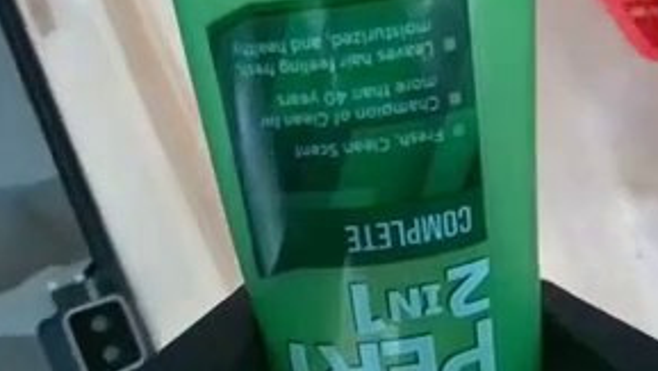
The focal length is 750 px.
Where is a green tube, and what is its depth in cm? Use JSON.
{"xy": [356, 133], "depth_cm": 7.5}
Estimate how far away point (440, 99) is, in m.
0.075
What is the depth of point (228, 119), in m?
0.078
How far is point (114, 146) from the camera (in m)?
0.434
